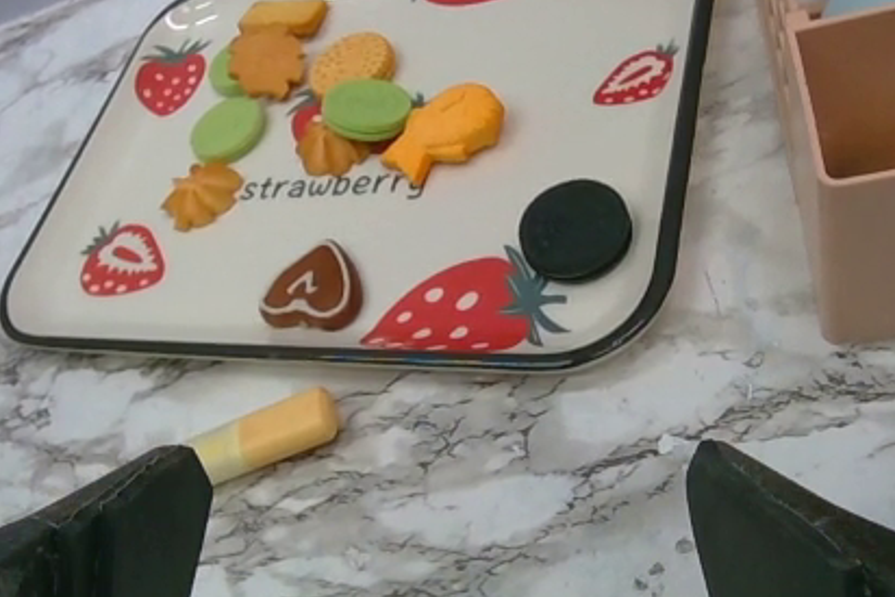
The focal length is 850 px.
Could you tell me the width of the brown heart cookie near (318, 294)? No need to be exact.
Approximately 4 cm
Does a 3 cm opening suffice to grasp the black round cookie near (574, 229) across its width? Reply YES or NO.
NO
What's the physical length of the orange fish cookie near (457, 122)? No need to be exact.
Approximately 6 cm
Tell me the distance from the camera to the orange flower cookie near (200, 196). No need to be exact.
Approximately 44 cm
